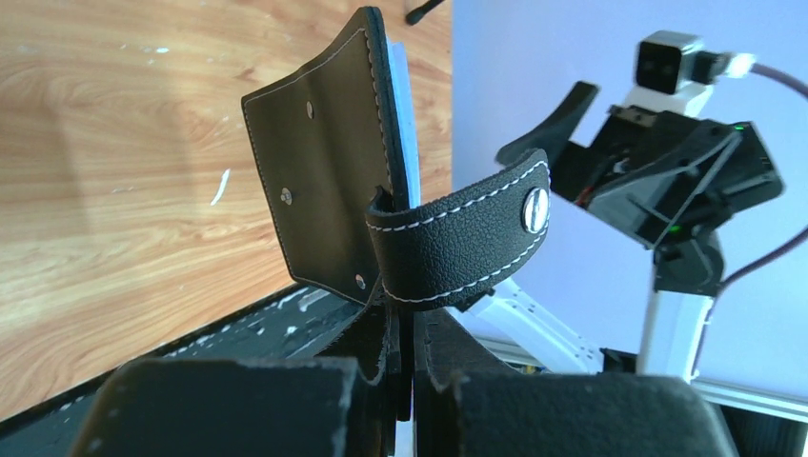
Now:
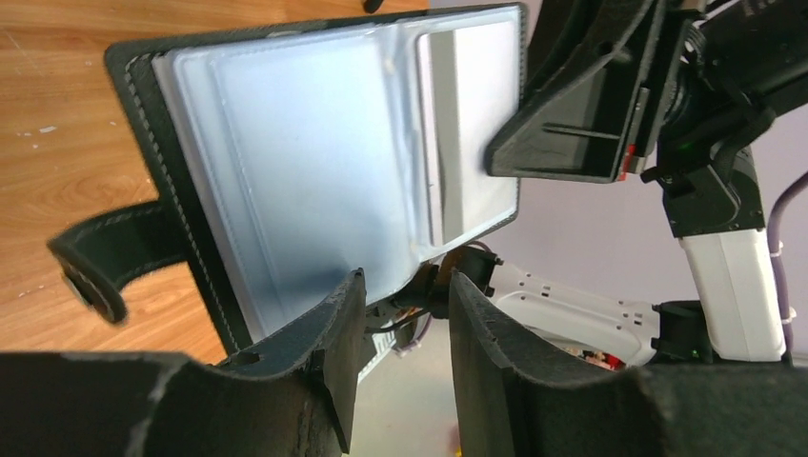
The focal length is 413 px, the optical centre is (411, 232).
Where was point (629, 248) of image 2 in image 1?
[599, 274]
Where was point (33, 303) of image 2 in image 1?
[122, 202]
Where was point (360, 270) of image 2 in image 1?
moved
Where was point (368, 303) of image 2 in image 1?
moved
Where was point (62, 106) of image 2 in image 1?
[177, 33]
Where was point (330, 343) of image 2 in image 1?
on the gripper
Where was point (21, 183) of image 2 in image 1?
[134, 91]
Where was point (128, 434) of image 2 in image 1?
on the gripper
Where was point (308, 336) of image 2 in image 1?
on the gripper
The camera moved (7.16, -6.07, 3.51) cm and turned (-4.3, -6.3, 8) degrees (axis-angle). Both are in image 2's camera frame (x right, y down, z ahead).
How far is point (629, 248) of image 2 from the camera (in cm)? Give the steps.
Same point in image 1: (599, 274)
Lens distortion: small
Without the rotation = (599, 274) rotated by (4.3, 6.3, -8) degrees = (658, 213)
Parallax in y = 213 - 248 = -35 px
Pixels from centre = 213 - 232 = -19 px
Depth = (focal length * move down - pixels from centre * move ahead) / parallax = (413 * (-6.07) - (-19) * 3.51) / (-35) = (-2506.91 - (-66.69)) / (-35) = -2440.22 / (-35) = 69.7 cm
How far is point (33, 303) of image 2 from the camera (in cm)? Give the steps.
Same point in image 1: (122, 202)
Lens distortion: small
Without the rotation = (122, 202) rotated by (4.3, 6.3, -8) degrees = (181, 209)
Parallax in x = 181 - 33 = 148 px
Pixels from centre = 181 - 411 = -230 px
Depth = (focal length * move right - pixels from centre * move ahead) / parallax = (413 * 7.16 - (-230) * 3.51) / 148 = (2957.08 - (-807.3)) / 148 = 3764.38 / 148 = 25.4 cm
